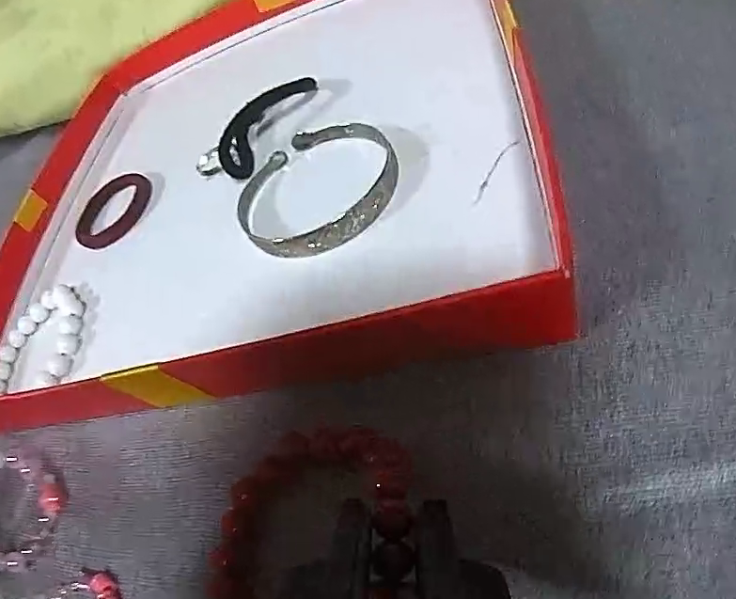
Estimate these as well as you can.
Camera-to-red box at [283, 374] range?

~16.4cm.

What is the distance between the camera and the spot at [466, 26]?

~25.0cm.

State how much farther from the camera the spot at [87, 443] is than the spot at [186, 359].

~3.9cm.

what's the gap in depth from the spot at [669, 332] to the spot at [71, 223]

~15.9cm.

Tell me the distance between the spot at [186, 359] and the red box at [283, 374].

~2.8cm.

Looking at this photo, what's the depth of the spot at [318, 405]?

~16.4cm.

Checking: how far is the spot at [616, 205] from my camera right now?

~16.6cm.

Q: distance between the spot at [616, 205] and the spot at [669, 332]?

~4.8cm.

